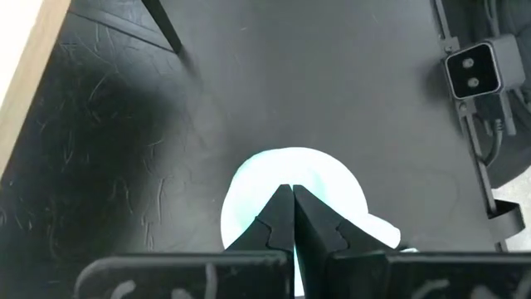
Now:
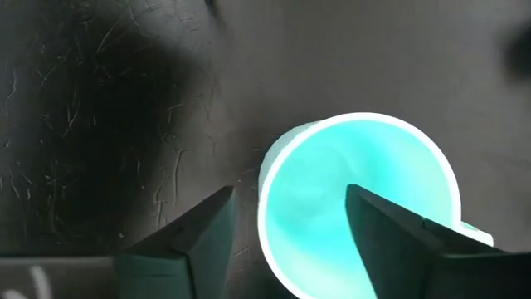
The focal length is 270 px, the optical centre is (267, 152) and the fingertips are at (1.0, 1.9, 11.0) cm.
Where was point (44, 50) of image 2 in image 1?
[43, 102]
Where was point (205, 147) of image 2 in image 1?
[183, 174]
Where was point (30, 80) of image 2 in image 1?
[31, 128]
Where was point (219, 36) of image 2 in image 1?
[192, 83]
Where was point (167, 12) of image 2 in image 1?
[146, 66]
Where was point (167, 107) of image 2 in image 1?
[149, 143]
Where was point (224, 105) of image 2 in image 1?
[198, 138]
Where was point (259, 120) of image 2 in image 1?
[228, 150]
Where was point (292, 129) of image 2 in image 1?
[253, 156]
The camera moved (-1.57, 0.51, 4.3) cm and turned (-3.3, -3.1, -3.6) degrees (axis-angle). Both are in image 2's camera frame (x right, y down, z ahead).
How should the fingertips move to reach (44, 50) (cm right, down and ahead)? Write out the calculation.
Same point in image 1: (43, 102)
Lens distortion: small
Without the rotation = (43, 102) rotated by (3.3, 3.1, 3.6) degrees = (68, 75)
Shift in y = 75 − 50 = 25 px
Pixels from centre = 75 − 152 = -77 px
Depth = (focal length × move down − pixels from centre × move ahead) / shift = (270 × 0.51 − (-77) × 4.3) / 25 = (137.7 − (-331.1)) / 25 = 468.8 / 25 = 18.8 cm
Right of the camera ≈ -15.8 cm
Down from the camera ≈ -7.2 cm
From the fingertips = (right, down, depth) − fingertips = (-15.8, -7.2, 18.8) − (1.0, 1.9, 11.0) = (-16.8, -9.1, 7.8) cm
Between the fingers? no
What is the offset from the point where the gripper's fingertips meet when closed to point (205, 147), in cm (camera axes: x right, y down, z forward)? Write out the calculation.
Same point in image 1: (183, 174)
Lens distortion: small
Without the rotation = (183, 174) rotated by (3.3, 3.1, 3.6) degrees = (198, 153)
Shift in x = 198 − 205 = -7 px, too small to triangulate
Depth by eye ≈ 19.7 cm
Right of the camera = (x − centre x) × depth / focal length = (205 − 267) × 19.7 / 270 = -4.5 cm
Down from the camera = (y − centre y) × depth / focal length = (147 − 152) × 19.7 / 270 = -0.4 cm
From the fingertips = (right, down, depth) − fingertips = (-4.5, -0.4, 19.7) − (1.0, 1.9, 11.0) = (-5.5, -2.3, 8.7) cm
Between the fingers? no
